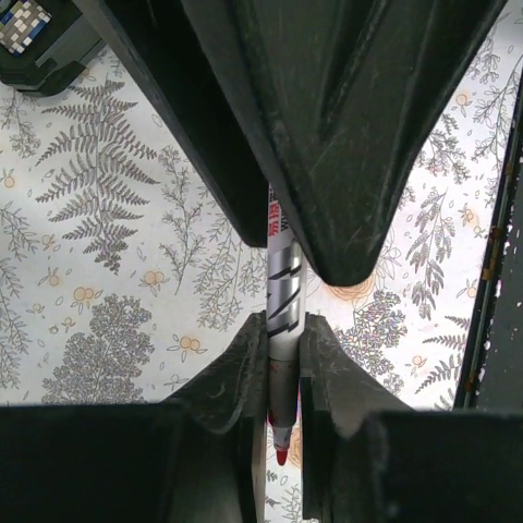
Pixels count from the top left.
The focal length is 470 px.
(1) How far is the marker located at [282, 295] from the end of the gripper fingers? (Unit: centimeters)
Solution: 3.6
